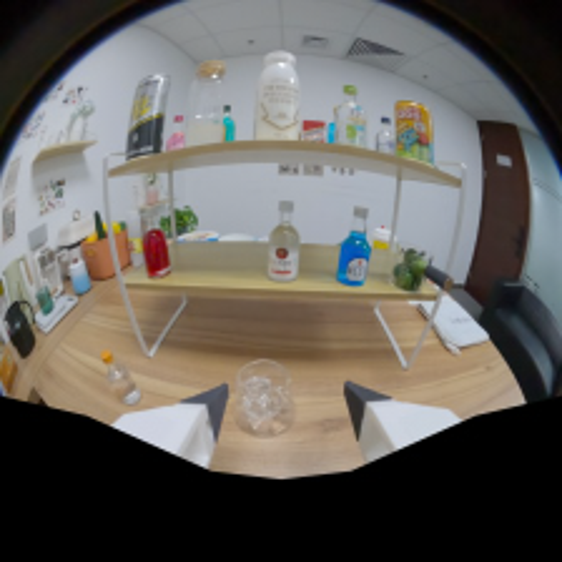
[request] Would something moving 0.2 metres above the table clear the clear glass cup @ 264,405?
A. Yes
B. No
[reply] A
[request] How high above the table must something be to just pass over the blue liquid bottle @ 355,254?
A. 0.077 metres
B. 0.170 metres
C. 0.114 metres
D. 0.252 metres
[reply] D
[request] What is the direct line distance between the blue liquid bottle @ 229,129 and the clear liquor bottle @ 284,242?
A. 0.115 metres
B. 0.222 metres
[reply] B
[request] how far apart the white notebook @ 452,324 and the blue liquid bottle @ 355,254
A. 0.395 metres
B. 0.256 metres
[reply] A
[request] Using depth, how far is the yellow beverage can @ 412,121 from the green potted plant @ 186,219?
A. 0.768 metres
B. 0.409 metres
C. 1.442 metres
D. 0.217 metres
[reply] C
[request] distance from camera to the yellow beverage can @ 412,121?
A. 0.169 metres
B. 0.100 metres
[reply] A
